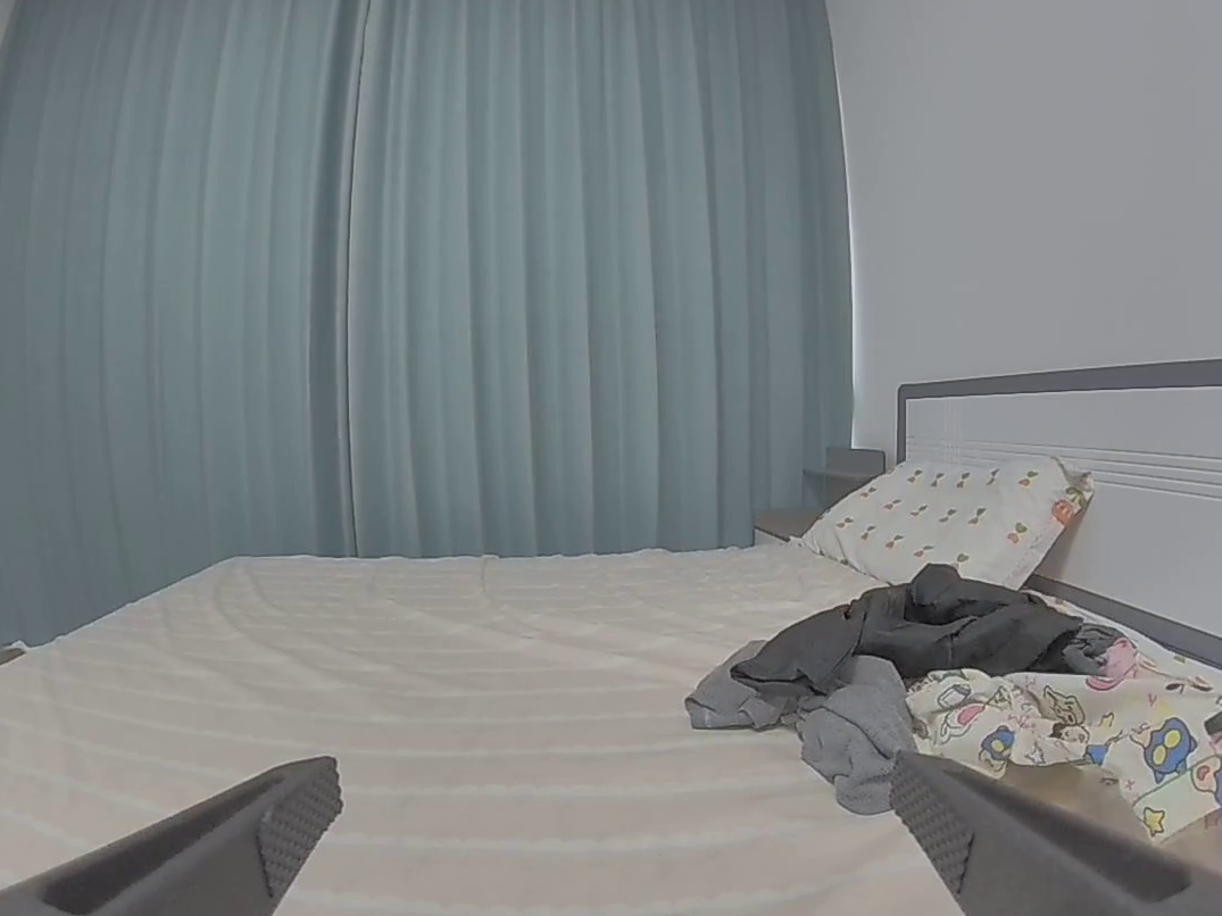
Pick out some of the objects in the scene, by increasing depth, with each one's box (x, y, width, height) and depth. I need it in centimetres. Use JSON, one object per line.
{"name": "dark gray clothing", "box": [726, 565, 387, 140], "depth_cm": 72.9}
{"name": "white patterned pillow", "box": [801, 457, 290, 132], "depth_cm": 100.7}

